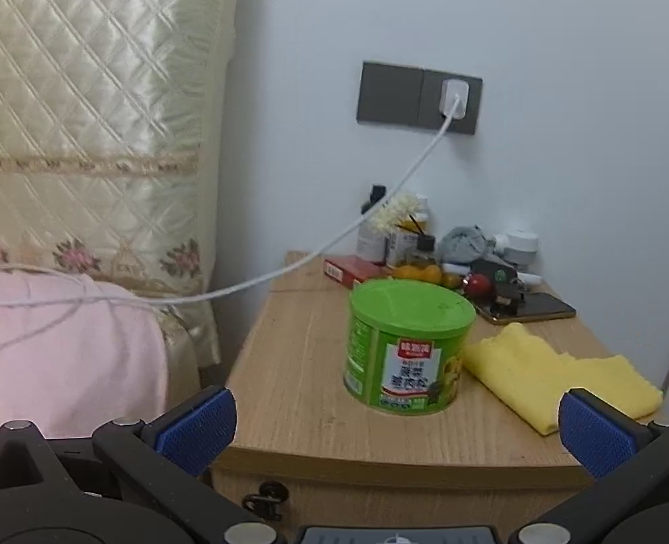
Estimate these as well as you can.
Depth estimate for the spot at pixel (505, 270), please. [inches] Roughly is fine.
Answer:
26 in
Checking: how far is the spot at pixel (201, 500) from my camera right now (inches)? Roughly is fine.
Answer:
3 in
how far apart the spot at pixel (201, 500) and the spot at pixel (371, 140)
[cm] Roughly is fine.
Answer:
67 cm
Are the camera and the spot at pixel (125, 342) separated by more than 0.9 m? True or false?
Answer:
false
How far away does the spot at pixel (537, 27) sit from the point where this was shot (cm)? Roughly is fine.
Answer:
62 cm
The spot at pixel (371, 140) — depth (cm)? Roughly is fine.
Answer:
70 cm
